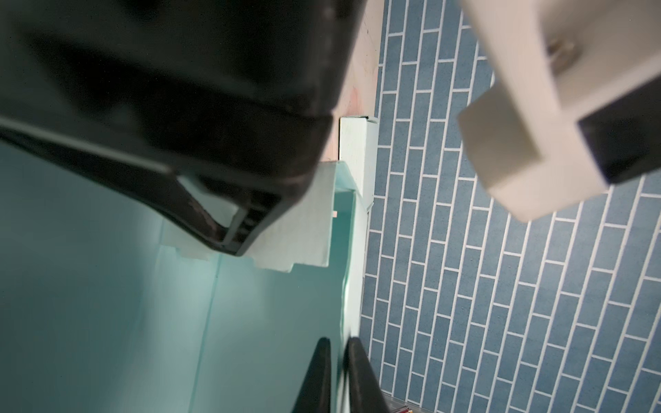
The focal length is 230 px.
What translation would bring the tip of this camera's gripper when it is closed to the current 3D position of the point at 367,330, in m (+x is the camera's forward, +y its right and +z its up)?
(0.624, 0.098, -0.278)

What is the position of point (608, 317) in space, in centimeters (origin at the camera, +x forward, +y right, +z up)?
(51.0, 59.9, -20.7)

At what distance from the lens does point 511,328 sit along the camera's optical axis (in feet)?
1.906

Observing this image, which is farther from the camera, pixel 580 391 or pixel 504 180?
pixel 580 391

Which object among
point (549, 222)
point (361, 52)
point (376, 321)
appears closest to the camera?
point (361, 52)

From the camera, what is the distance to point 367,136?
369mm

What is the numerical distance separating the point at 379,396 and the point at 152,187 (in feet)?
0.277

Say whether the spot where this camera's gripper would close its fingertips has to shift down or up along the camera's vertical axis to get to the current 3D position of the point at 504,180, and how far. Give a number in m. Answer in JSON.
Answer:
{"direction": "up", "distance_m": 0.059}

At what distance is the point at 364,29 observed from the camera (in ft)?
1.387

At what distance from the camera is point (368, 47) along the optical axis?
0.464m

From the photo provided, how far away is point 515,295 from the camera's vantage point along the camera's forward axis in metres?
0.567

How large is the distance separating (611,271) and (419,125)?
0.505 metres

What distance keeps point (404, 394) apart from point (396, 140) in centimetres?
70.0

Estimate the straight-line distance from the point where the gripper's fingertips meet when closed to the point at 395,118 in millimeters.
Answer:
608

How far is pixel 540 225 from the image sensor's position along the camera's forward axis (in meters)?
0.529

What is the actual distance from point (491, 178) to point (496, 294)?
659 millimetres

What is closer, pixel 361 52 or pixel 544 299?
pixel 361 52

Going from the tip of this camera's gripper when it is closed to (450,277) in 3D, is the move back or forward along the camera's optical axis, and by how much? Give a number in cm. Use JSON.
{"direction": "forward", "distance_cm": 52.0}

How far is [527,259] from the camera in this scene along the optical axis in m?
0.546

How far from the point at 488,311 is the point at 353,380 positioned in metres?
0.670

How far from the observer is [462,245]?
592 mm

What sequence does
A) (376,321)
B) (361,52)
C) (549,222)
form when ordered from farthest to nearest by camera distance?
(376,321), (549,222), (361,52)

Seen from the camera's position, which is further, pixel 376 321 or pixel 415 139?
pixel 376 321

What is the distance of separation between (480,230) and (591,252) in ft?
0.699

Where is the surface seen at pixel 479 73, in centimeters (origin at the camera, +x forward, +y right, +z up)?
(53.2, 32.5, 30.6)

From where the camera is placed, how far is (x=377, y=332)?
70.8 cm

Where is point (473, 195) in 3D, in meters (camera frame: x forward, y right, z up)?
(0.569, 0.333, 0.047)
